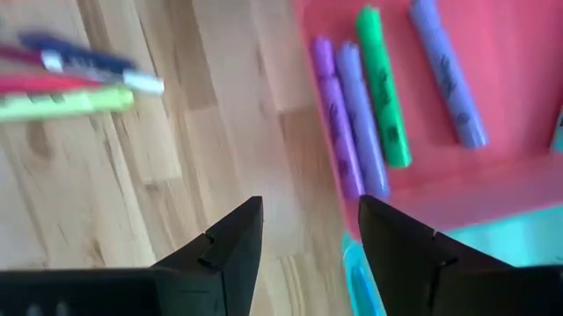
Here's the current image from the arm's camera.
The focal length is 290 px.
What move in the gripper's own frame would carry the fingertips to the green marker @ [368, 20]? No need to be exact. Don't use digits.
Right by forty-eight millimetres, up by seventy-seven millimetres and forward by one hundred thirty-four millimetres
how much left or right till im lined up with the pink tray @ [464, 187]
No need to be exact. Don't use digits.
Right by one hundred thirty-five millimetres
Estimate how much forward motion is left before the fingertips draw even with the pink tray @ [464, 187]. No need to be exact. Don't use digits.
One hundred fifteen millimetres
